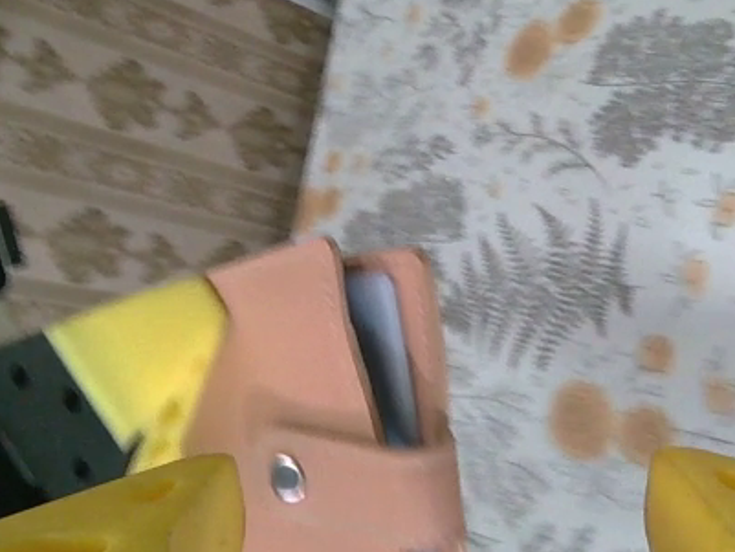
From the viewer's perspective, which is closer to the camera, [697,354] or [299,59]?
[697,354]

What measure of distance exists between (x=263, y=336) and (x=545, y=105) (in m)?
0.318

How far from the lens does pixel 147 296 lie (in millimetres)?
183

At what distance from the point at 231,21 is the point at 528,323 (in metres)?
0.478

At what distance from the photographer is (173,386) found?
0.585 feet

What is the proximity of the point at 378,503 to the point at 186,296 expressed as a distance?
0.230ft

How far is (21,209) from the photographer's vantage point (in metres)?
0.629

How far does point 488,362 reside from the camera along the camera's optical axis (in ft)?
1.439

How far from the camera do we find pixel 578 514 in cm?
36.7

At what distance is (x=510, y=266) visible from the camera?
1.435 ft

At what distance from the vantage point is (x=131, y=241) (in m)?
0.680

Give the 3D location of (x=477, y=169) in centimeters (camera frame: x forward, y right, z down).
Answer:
(47.8, 7.5, -7.2)

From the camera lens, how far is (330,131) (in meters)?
0.662

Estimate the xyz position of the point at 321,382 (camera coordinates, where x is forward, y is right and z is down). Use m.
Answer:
(0.165, -0.010, 0.023)

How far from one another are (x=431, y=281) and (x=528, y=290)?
27.7cm

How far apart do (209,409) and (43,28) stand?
55.8 centimetres

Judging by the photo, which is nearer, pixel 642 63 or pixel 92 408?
pixel 92 408

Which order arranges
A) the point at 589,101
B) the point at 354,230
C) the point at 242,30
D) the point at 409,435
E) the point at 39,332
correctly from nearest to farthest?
the point at 409,435 → the point at 39,332 → the point at 589,101 → the point at 354,230 → the point at 242,30

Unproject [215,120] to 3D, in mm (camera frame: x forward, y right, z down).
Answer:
(718, -150, -156)

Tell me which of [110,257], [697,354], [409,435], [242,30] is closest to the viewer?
[409,435]

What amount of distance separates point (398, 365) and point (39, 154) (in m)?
0.569

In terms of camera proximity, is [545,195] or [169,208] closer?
[545,195]

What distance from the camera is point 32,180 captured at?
632 mm
